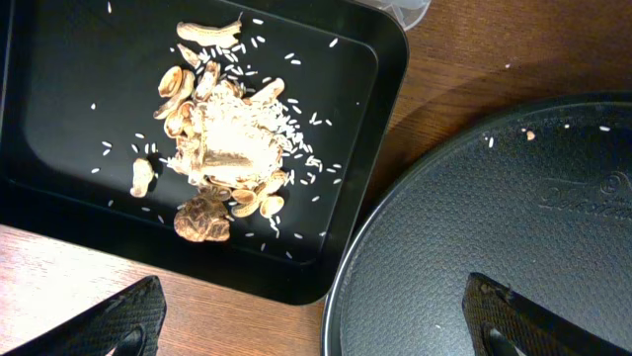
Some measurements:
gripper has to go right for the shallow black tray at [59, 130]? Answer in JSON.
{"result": false}
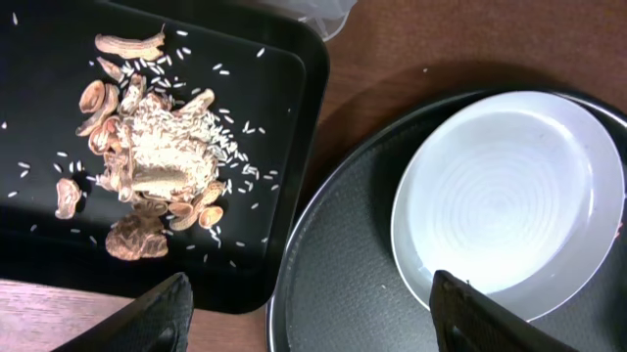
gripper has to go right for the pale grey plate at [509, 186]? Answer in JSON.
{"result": true}
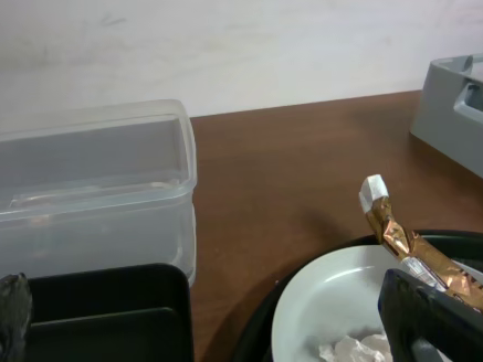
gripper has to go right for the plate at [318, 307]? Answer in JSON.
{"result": true}
